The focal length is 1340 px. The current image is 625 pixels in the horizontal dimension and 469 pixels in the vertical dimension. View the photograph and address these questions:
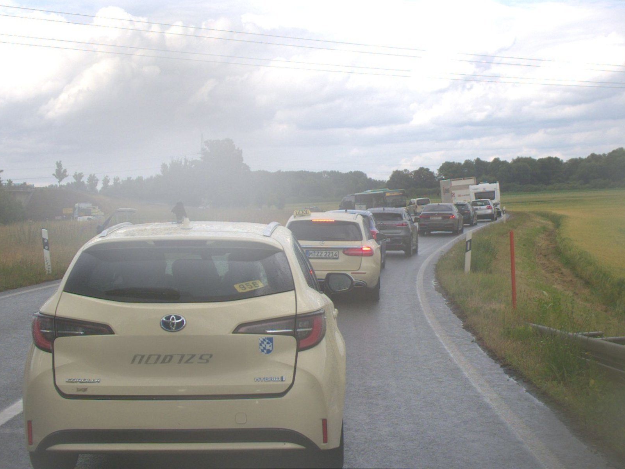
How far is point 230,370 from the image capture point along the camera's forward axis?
258 inches

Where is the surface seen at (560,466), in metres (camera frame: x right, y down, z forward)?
(1.48, 1.37, 8.00)

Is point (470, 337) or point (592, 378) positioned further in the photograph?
point (470, 337)

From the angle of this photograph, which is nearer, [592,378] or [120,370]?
[120,370]

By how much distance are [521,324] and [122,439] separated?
1090cm

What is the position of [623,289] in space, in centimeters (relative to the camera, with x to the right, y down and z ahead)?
(751, 133, 3231)

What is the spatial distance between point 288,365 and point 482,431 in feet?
9.86

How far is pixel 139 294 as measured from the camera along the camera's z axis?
7319mm

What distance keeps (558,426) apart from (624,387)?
5.45 ft

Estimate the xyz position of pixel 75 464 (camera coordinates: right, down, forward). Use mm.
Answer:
(-1159, 1118, 6565)

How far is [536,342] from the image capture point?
1430cm

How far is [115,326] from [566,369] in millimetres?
5729

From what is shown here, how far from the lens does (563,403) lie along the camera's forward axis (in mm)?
10444

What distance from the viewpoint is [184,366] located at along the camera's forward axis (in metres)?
6.61

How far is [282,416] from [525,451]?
2.51 m

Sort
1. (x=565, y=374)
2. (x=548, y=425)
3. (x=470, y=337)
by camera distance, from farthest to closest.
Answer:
(x=470, y=337)
(x=565, y=374)
(x=548, y=425)

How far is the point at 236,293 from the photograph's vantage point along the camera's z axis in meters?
7.42

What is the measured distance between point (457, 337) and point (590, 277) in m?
25.6

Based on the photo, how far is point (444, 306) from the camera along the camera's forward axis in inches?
821

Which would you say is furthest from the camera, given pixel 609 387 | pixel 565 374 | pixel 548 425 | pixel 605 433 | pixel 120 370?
pixel 565 374

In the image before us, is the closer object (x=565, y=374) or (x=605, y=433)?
(x=605, y=433)

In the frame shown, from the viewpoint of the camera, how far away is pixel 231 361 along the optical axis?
21.3 feet

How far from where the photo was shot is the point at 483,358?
13.8 meters
